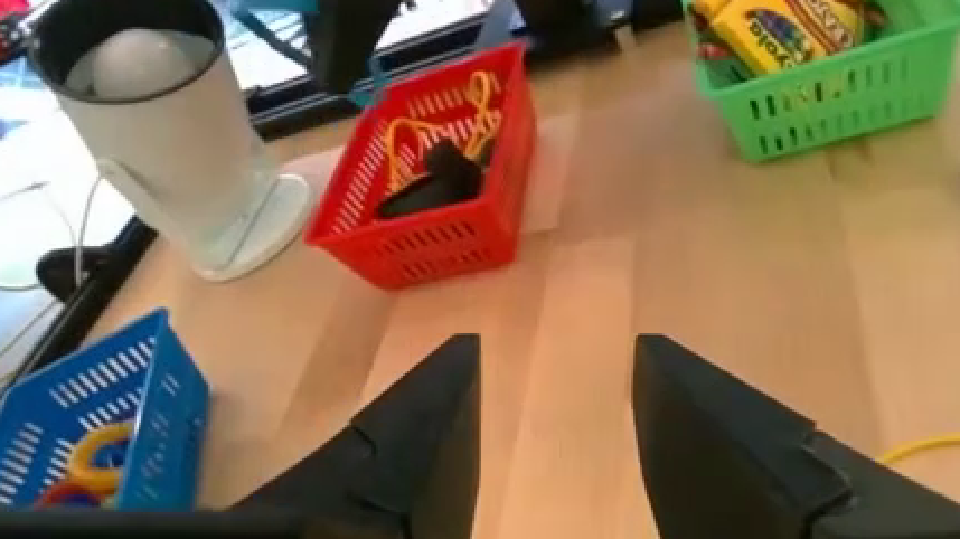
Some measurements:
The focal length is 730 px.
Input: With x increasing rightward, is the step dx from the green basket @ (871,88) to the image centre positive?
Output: no
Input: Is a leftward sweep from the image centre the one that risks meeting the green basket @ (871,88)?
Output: no
